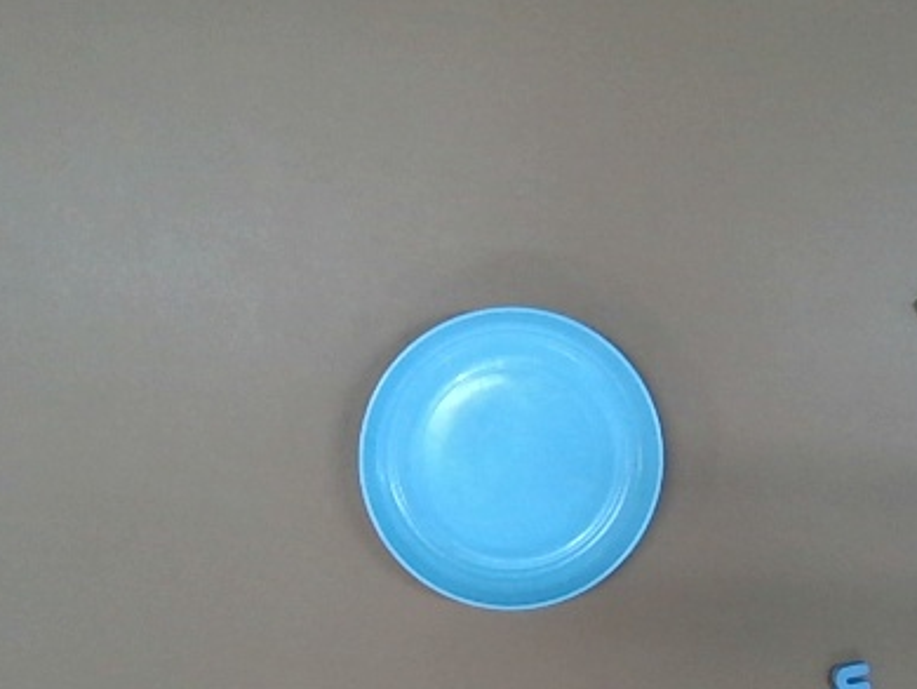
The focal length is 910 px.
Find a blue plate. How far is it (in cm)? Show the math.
Pixel: (513, 459)
Edge pixels: (358, 459), (664, 459)
Size in the image = 664 - 358 = 306 px
Actual size ~ 20.1 cm
Depth = focal length * actual size / size in the image = 910 * 20.1 / 306 = 59.8 cm
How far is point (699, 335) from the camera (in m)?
0.616
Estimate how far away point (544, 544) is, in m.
0.626
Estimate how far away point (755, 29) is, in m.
0.591
